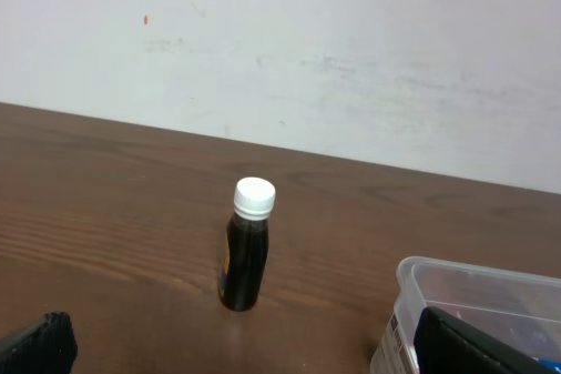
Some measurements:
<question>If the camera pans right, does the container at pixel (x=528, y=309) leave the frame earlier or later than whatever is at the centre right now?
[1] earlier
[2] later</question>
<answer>[2] later</answer>
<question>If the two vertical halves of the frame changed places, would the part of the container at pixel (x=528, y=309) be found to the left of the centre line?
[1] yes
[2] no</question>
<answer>[1] yes</answer>
